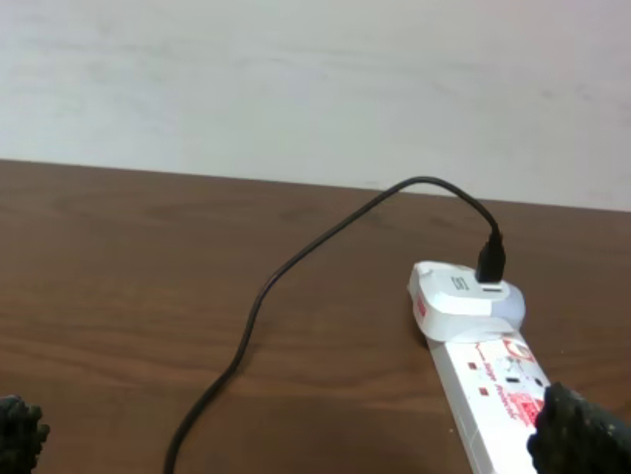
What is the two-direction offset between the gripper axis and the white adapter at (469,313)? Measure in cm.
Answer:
right by 12.5 centimeters, down by 9.6 centimeters
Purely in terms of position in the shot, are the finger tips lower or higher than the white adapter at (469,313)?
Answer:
lower
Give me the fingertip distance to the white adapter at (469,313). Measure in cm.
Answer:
26.2 centimeters
